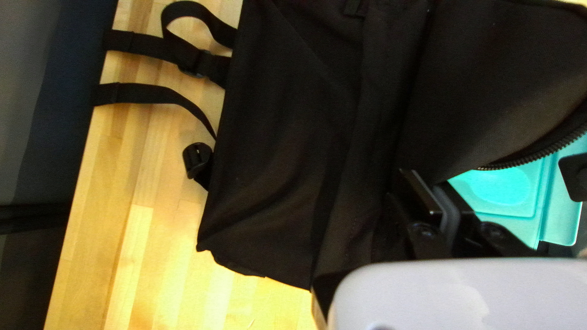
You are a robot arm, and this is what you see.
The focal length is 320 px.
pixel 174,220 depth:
38.5 cm
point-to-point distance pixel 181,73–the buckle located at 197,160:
13.4 cm
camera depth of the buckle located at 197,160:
32.4 cm
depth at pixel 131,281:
38.3 cm
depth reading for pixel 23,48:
45.5 cm
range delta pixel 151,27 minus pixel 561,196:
14.0 cm
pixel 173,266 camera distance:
38.2 cm
